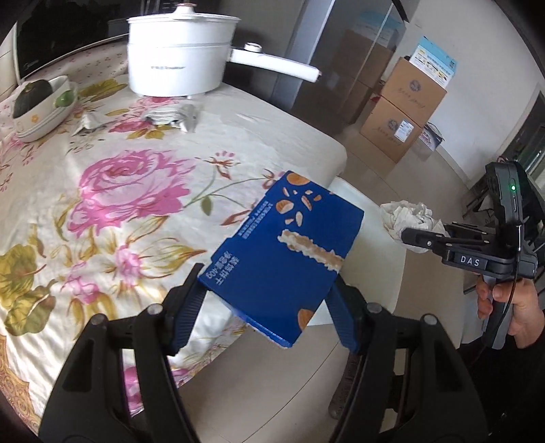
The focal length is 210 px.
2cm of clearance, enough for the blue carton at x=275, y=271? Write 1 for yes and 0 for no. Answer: 0
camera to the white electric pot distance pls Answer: 25cm
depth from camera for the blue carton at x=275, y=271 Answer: 10cm
